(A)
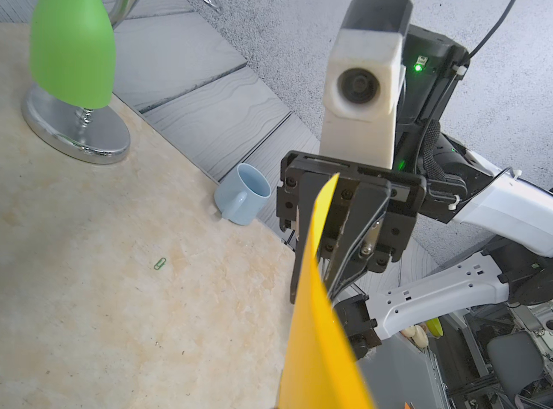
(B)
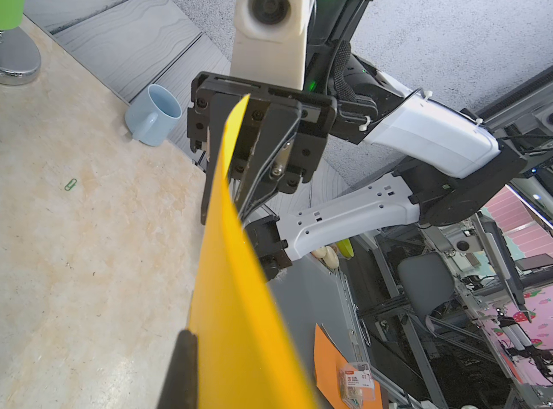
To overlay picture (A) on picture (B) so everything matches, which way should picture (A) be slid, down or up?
Up.
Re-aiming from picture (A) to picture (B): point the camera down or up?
Down.
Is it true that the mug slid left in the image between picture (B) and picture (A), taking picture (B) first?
No.
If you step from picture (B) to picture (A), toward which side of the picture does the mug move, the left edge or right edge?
Right edge.
